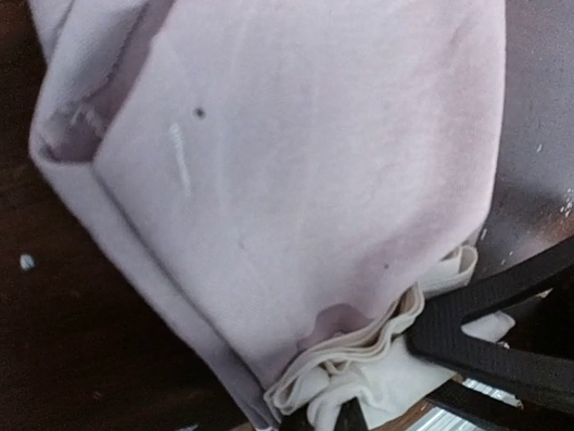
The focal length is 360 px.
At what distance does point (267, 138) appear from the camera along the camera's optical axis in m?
0.064

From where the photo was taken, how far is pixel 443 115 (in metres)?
0.083

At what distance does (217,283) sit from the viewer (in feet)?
0.226

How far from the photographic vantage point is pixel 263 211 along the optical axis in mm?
69

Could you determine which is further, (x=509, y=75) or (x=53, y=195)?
(x=509, y=75)

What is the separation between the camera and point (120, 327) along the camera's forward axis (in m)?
0.062

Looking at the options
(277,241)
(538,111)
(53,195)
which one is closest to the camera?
(53,195)

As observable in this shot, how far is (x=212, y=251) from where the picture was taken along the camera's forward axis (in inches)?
2.60

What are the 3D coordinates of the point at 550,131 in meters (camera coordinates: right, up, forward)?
(0.119, 0.039, 0.132)

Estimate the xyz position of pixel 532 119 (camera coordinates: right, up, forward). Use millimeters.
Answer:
(95, 39, 117)

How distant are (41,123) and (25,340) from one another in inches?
1.50

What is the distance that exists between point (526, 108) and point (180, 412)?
150mm

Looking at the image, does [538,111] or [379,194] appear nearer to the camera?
[379,194]

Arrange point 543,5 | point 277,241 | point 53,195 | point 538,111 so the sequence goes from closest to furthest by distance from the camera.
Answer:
1. point 53,195
2. point 277,241
3. point 543,5
4. point 538,111

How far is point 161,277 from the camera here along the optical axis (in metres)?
0.063

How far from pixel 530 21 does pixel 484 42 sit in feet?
0.131

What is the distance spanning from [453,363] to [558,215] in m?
0.164

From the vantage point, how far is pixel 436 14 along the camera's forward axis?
7.0 centimetres

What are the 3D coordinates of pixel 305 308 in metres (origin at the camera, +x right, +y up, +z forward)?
(0.004, -0.022, 0.082)

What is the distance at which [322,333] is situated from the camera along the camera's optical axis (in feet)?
0.283

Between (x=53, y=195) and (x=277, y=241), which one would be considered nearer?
(x=53, y=195)

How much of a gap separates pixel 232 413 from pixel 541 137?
158 mm
